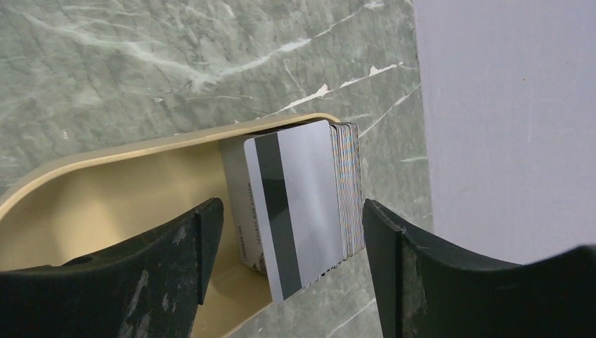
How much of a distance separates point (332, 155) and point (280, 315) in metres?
0.144

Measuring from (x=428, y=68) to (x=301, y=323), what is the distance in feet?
0.984

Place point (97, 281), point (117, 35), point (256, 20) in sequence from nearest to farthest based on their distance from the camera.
1. point (97, 281)
2. point (117, 35)
3. point (256, 20)

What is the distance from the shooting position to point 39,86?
0.128m

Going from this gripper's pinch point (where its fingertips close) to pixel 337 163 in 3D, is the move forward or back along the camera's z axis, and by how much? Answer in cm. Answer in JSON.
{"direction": "forward", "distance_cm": 2.8}

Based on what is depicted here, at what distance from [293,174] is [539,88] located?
0.274 metres

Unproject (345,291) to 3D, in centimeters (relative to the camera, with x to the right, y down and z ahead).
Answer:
(4.1, 12.1, 29.7)

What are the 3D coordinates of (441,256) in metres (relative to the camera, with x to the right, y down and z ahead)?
(0.033, 0.022, 0.074)

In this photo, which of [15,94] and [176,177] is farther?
[176,177]

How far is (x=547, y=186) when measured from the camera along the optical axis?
0.312 meters

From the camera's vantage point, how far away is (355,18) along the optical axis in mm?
265

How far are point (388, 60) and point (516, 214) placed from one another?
8.99 inches

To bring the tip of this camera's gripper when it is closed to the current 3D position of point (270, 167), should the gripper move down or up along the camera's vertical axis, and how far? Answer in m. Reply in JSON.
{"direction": "up", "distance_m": 0.019}

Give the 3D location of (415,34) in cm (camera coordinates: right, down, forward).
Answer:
(12.5, -14.9, 33.8)

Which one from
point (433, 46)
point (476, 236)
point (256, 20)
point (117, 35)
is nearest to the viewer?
point (117, 35)

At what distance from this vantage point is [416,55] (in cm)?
34.3

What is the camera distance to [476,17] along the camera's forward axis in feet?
0.975

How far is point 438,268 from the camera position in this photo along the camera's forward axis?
2.59 inches

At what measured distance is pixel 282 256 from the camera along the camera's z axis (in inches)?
6.16

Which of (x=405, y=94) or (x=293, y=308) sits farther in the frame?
(x=405, y=94)

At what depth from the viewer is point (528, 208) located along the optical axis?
333 millimetres

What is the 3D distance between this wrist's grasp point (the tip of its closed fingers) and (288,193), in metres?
0.008

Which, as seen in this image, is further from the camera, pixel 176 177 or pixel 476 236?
pixel 476 236

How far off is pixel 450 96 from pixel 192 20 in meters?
0.289

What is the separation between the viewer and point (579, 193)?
0.294 meters

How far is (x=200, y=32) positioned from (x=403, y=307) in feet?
0.555

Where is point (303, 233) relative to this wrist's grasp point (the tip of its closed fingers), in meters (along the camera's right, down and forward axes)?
(0.006, 0.017, 0.015)
